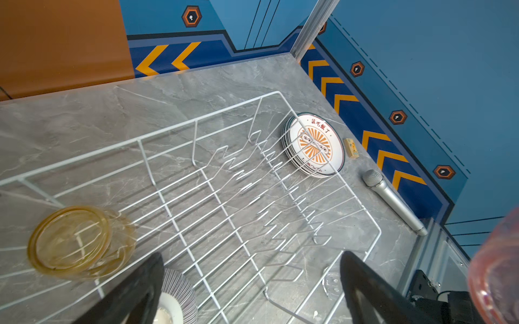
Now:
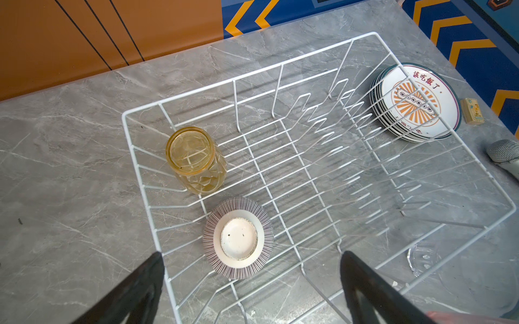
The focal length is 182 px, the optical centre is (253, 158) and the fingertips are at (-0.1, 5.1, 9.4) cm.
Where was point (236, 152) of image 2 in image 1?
[150, 212]
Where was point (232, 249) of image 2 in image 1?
out of view
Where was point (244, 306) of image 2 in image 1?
out of view
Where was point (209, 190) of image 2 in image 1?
[111, 271]
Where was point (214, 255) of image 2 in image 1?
out of view
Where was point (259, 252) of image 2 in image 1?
out of view
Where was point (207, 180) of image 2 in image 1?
[102, 267]
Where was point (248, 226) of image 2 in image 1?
[161, 315]
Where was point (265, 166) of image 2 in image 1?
[187, 222]
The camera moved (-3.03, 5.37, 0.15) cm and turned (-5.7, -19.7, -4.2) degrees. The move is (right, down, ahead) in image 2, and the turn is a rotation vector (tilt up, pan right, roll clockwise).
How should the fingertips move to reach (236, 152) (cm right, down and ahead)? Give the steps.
Match in image 1: (150, 212)
Lens distortion: small, but non-square pixels can throw off triangulation
Depth: about 34.6 cm
Right of the camera = (x - centre x) * depth / focal length = (236 - 253) * 34.6 / 182 = -3.2 cm
Down from the camera = (y - centre y) * depth / focal length = (152 - 158) * 34.6 / 182 = -1.1 cm
From the fingertips = (right, down, depth) - fingertips = (-3.2, -1.1, 34.6) - (-0.1, 5.1, 9.4) = (-3.1, -6.2, 25.2) cm
Would closing now pinch that exact spot? no
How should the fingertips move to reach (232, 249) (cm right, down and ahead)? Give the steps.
Match in image 1: out of view, so can't triangulate
Depth: about 23.6 cm
Right of the camera: about -2.7 cm
Down from the camera: about 11.0 cm
From the fingertips = (right, down, depth) - fingertips = (-2.7, 11.0, 23.6) - (-0.1, 5.1, 9.4) = (-2.6, 5.9, 14.2) cm
Would closing now pinch that exact spot? no
